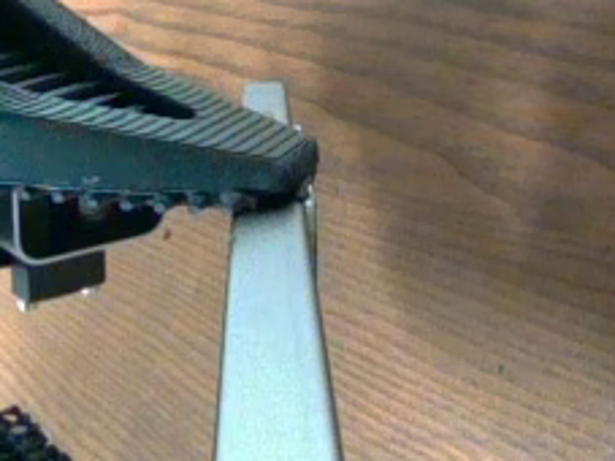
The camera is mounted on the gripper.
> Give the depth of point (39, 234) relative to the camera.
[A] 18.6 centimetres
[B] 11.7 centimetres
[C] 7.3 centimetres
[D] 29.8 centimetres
[A]
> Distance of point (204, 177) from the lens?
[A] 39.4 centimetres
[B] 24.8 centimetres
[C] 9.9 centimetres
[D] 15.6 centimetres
[C]
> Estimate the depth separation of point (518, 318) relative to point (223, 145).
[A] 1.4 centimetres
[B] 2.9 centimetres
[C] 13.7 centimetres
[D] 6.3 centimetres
[C]
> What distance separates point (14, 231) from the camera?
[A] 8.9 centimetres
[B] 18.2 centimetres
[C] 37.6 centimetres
[B]
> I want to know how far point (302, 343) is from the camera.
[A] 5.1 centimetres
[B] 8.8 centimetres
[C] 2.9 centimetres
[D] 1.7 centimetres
[B]
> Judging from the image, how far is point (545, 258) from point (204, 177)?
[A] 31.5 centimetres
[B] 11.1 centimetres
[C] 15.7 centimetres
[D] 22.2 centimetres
[C]
